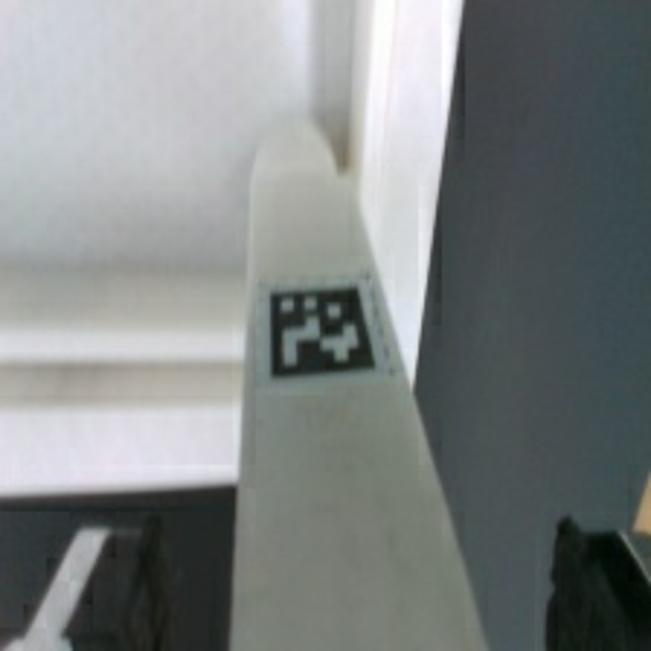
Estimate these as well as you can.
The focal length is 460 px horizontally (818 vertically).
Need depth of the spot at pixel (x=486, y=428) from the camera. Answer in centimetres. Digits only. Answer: 23.0
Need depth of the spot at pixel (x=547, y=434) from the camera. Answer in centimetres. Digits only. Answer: 23.7
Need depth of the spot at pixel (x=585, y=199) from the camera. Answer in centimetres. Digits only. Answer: 20.0
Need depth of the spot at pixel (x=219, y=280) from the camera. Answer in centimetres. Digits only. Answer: 18.2
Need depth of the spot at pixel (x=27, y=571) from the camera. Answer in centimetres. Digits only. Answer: 21.4
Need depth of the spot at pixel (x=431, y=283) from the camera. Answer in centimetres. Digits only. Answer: 20.1
